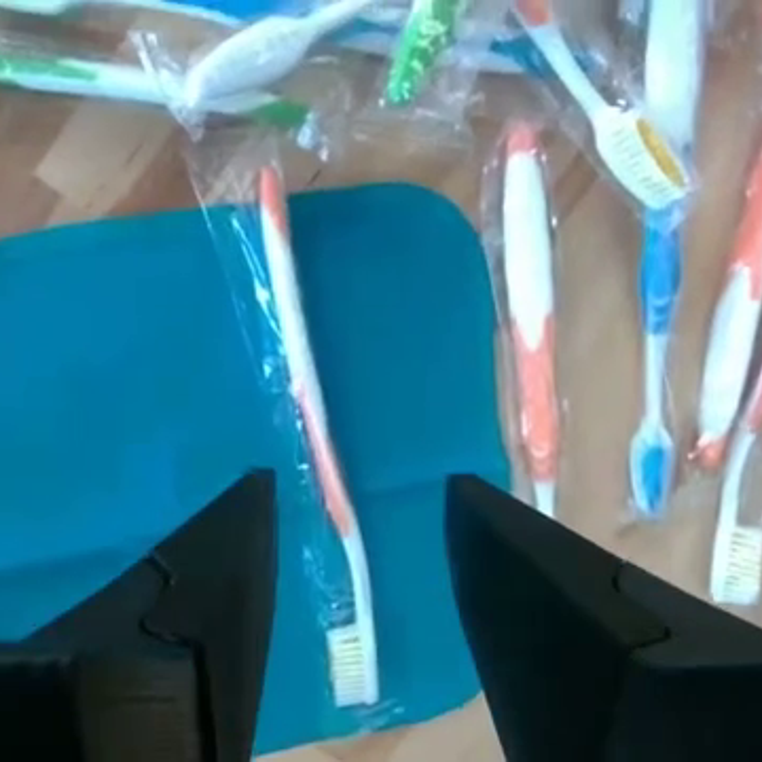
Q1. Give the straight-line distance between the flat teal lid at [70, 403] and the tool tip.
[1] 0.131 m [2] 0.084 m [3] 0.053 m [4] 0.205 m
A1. 1

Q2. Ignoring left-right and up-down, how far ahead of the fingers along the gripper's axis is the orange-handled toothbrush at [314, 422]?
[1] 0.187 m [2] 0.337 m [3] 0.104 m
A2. 3

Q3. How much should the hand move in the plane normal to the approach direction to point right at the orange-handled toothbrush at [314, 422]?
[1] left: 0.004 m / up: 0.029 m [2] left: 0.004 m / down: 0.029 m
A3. 2

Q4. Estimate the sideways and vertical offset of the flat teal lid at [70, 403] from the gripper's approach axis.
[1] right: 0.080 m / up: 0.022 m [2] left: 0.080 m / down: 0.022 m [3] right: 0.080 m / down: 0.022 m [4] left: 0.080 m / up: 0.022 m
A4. 2

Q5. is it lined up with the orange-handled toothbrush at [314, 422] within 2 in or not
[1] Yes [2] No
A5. 1

